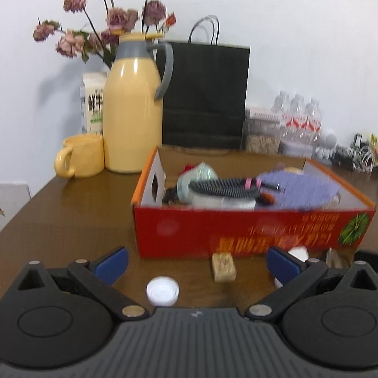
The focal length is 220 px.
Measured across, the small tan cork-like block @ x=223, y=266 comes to 0.025 meters.
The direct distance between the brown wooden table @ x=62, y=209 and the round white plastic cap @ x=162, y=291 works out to 0.237 meters.
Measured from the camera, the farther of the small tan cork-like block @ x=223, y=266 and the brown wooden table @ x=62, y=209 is the brown wooden table.
